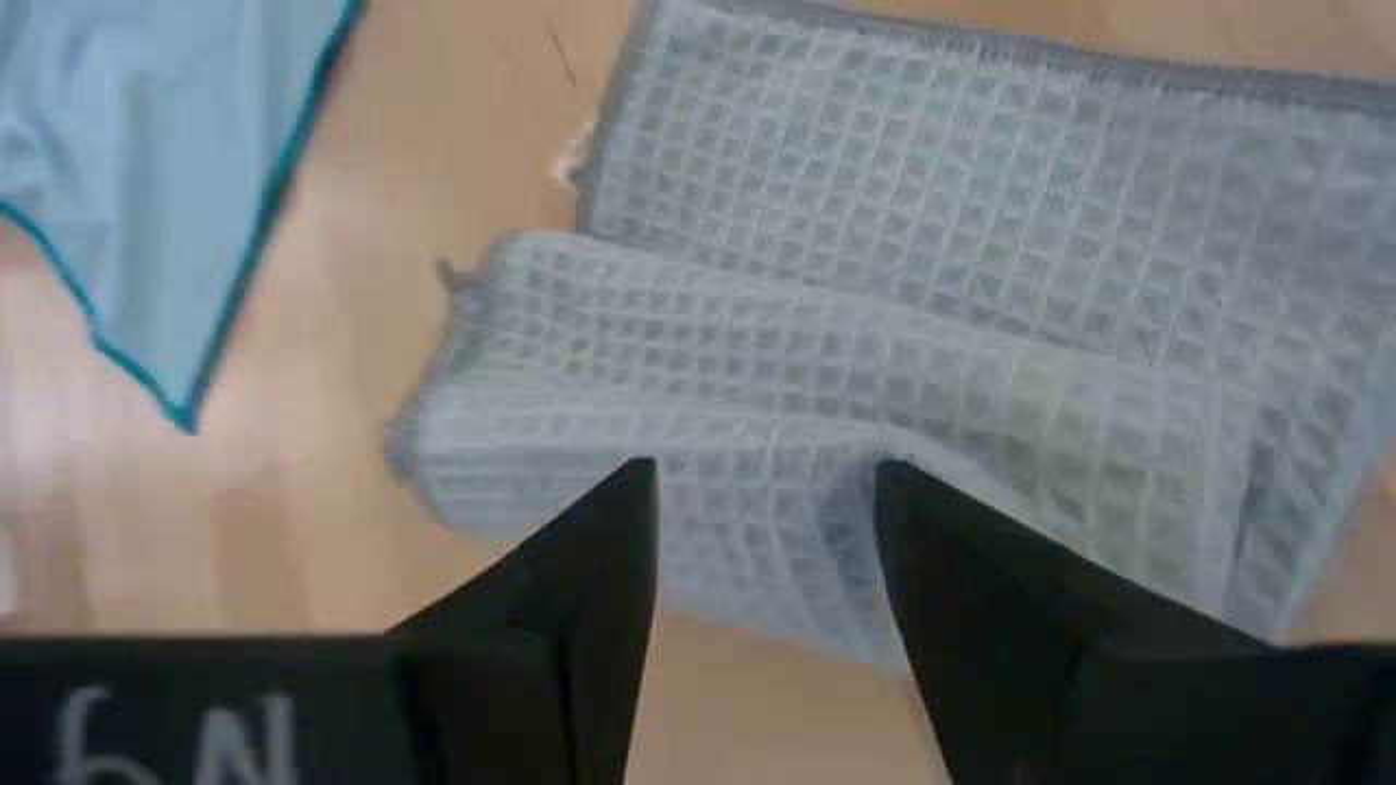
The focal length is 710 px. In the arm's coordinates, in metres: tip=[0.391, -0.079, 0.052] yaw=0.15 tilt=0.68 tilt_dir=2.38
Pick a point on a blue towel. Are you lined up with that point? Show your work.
Blue towel: at (158, 88)
Going straight down, the gripper lands at: (813, 514)
Error right in the image ≈ -0.306 m
Error up in the image ≈ 0.187 m
Image right, in the arm's axes = (cos(yaw), sin(yaw)) = (cos(0.15), sin(0.15)) = (0.989, 0.149)
Image up, in the arm's axes = (-sin(yaw), cos(yaw)) = (-0.149, 0.989)
Move = error right × image right + error up × image up = -0.306 × (0.989, 0.149) + 0.187 × (-0.149, 0.989) = (-0.330, 0.139) m
Target = tip + move = (0.391, -0.079) + (-0.330, 0.139) = (0.061, 0.060) m
Length of the move = √((-0.330)² + 0.139²) = 0.358 m
Lined up (within 0.02 m)? 0.358 ≥ 0.02, so no
